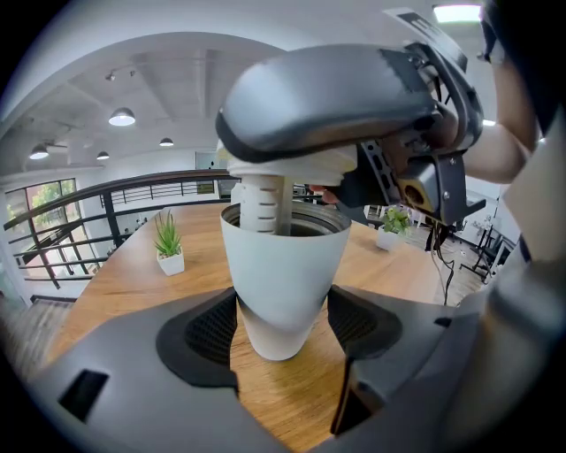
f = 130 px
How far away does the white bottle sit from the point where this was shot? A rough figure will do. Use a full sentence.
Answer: Looking through the camera, the white bottle is about 6 cm away.
